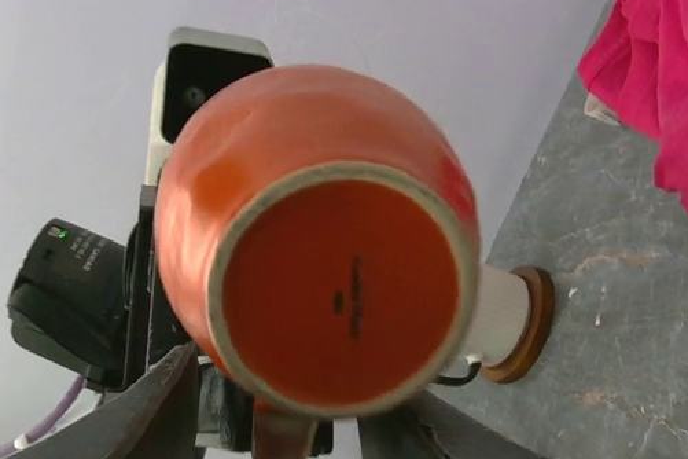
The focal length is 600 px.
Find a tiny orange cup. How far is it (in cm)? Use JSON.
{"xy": [320, 224], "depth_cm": 7.8}
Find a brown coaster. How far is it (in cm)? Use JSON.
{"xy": [501, 374], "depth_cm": 51.0}
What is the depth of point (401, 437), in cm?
9.4
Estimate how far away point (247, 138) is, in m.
0.088
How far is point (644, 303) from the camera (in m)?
0.383
